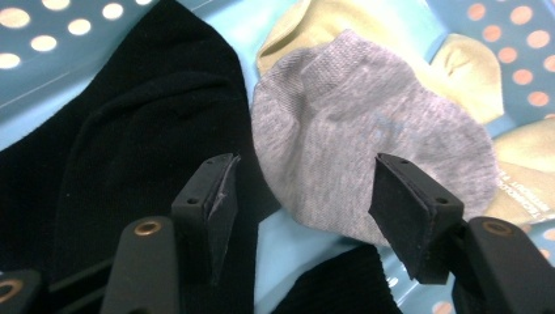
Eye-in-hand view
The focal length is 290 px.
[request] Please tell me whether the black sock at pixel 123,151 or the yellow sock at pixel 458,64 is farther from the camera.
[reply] yellow sock
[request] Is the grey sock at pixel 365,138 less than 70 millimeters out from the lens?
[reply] No
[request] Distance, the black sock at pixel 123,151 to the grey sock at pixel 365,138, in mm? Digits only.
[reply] 104
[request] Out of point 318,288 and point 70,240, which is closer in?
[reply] point 70,240
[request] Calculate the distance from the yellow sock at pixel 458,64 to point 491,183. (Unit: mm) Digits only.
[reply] 72
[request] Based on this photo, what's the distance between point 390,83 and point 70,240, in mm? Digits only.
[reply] 141
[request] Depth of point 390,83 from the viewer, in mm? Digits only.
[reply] 115
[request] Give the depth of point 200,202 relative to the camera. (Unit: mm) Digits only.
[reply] 70
